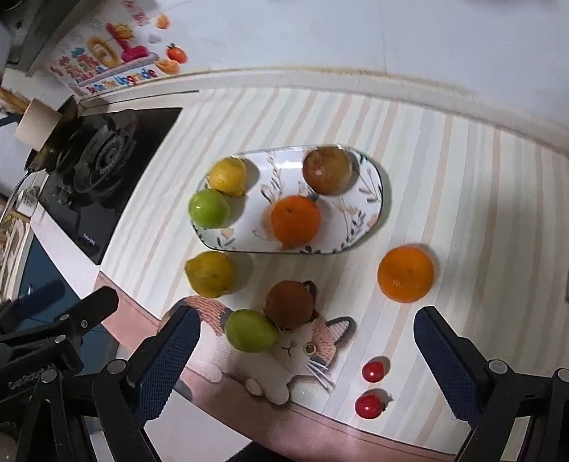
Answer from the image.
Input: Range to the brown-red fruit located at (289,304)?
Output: 29.2cm
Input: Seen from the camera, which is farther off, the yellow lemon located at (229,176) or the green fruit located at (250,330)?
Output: the yellow lemon
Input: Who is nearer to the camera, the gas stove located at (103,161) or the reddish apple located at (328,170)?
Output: the reddish apple
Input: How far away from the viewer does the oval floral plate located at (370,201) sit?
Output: 33.4cm
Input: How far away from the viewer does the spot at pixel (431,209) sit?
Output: 32.1cm
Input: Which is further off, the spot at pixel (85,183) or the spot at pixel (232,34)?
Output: the spot at pixel (85,183)
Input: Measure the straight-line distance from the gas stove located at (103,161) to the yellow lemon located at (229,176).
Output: 46.6cm
